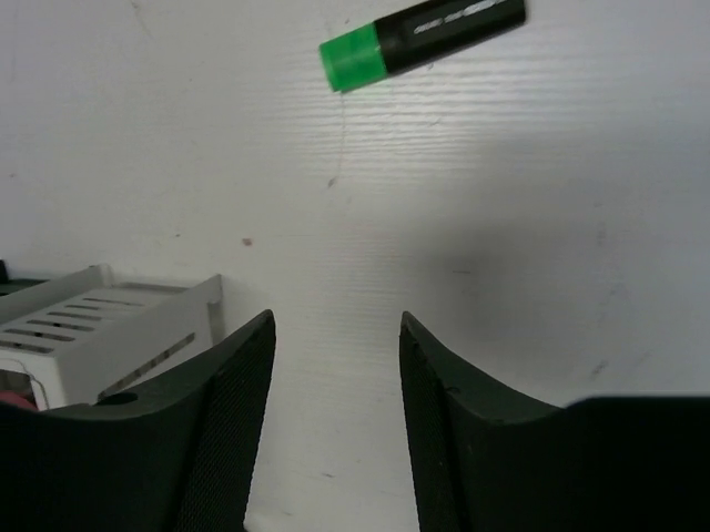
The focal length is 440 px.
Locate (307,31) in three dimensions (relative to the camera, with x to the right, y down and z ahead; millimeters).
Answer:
(-27, -138, 246)

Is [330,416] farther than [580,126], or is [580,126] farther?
[330,416]

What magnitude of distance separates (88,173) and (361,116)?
0.693 feet

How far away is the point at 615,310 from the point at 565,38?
0.15 meters

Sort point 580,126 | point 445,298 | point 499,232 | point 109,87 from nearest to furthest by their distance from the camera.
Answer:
point 580,126 < point 499,232 < point 445,298 < point 109,87

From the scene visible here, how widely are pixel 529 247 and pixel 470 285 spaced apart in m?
0.04

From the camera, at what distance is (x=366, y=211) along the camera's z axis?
0.27m

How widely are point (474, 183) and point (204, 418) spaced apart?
20.6 centimetres

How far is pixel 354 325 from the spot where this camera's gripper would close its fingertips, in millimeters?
143

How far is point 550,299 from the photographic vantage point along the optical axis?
0.25 metres

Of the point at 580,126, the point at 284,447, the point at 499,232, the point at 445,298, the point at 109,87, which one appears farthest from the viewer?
the point at 284,447

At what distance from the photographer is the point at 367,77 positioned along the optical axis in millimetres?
234

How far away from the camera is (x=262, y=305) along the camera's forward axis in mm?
308

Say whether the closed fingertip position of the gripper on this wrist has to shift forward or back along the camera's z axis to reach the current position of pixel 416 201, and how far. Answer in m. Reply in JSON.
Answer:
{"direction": "forward", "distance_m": 0.107}

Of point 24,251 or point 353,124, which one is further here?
point 24,251

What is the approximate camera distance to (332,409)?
317 millimetres

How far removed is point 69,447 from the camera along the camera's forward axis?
4.5 cm

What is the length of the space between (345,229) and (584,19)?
0.17m

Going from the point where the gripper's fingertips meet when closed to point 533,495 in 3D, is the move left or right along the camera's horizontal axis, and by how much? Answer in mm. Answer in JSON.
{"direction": "right", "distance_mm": 27}

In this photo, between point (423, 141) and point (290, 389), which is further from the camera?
point (290, 389)

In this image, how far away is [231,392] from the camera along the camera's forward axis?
9.4 cm

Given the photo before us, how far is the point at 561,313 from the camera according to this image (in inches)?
9.89

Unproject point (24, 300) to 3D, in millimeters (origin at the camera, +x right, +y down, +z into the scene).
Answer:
(-212, 18, 276)

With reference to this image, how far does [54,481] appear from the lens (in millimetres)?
44

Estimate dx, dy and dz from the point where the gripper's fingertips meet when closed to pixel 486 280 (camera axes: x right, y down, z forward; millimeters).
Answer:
(84, -12, 109)

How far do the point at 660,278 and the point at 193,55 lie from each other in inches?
11.89

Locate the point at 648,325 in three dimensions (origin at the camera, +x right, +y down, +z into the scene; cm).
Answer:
(16.4, 2.9, 24.0)
